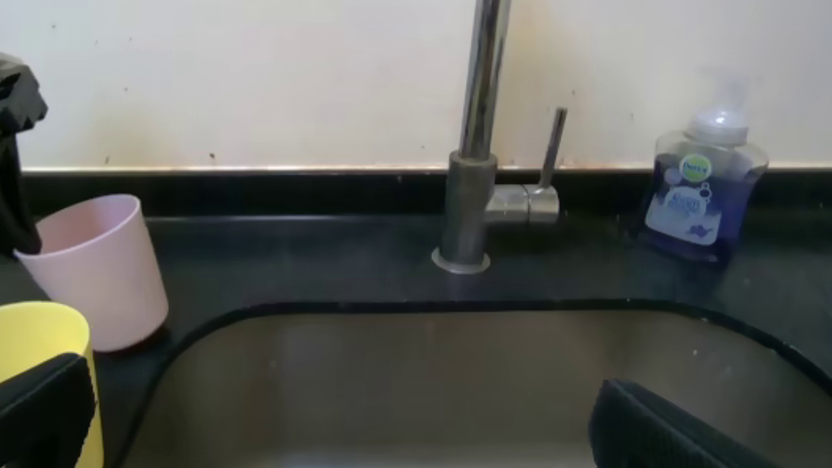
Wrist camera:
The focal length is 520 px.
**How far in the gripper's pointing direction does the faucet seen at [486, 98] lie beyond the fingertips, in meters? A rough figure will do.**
Around 0.30 m to go.

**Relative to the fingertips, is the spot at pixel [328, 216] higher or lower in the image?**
The spot at pixel [328, 216] is higher in the image.

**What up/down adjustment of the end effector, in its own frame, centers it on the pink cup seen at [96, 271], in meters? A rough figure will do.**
In the gripper's own frame, the vertical correction needed to align with the pink cup seen at [96, 271] is 0.09 m down.

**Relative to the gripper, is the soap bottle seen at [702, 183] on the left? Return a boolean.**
False

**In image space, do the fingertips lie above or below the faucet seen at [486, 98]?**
In the camera image, the fingertips are below the faucet seen at [486, 98].

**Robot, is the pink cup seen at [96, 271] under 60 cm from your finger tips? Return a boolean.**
True

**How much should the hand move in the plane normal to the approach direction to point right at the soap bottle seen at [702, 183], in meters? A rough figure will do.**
In the end effector's frame, pointing the fingers straight at the soap bottle seen at [702, 183] calls for a shift of 0.29 m to the right and 0.10 m down.

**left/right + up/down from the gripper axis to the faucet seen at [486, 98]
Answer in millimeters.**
The in-plane displacement from the gripper axis to the faucet seen at [486, 98] amounts to 99 mm to the right and 29 mm down.

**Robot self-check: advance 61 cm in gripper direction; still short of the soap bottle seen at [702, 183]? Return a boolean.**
False

